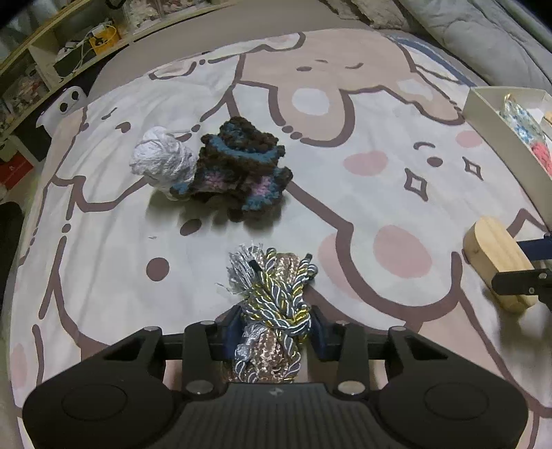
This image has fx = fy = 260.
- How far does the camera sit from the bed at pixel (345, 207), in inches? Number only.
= 7.9
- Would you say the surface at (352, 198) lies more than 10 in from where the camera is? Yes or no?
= No
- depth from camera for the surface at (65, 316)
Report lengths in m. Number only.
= 0.166
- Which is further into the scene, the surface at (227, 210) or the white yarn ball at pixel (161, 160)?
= surface at (227, 210)
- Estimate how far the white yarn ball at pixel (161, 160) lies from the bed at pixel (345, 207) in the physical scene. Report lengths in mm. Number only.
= 146
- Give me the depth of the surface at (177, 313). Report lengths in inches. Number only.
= 6.7
